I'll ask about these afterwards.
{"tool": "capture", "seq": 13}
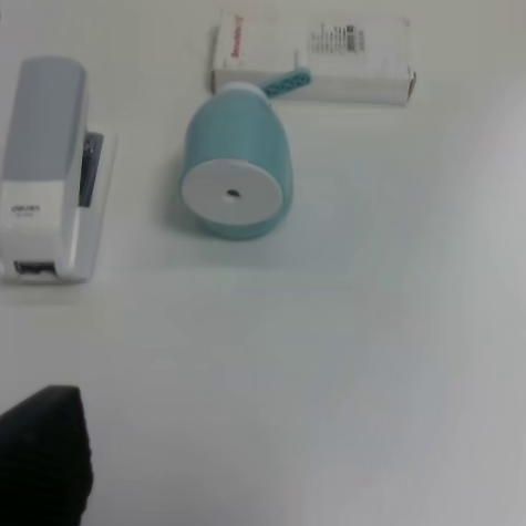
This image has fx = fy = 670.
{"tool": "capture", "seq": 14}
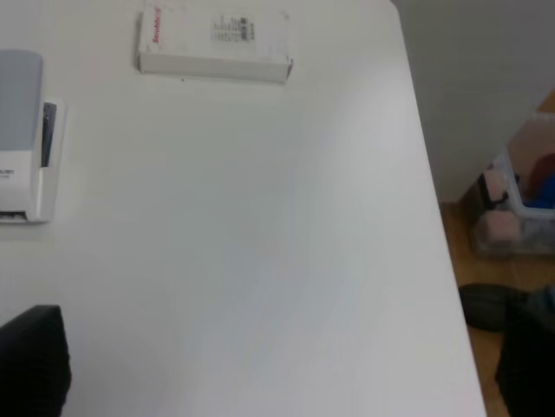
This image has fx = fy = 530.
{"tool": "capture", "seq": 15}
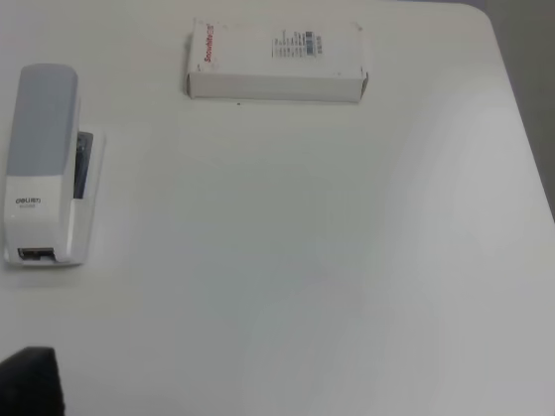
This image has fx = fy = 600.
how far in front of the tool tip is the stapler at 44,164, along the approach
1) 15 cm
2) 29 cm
2

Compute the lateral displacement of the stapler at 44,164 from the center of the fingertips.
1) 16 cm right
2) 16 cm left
2

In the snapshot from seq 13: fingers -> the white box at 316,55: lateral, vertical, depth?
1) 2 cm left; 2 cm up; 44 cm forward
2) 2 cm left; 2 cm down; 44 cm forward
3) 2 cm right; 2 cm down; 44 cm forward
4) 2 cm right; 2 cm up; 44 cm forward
1

